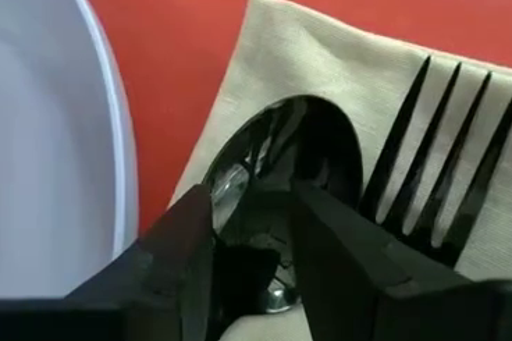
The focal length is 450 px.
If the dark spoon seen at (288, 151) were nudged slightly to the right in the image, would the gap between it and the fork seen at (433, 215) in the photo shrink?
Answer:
Yes
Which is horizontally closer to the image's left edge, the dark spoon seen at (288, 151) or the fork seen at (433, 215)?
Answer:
The dark spoon
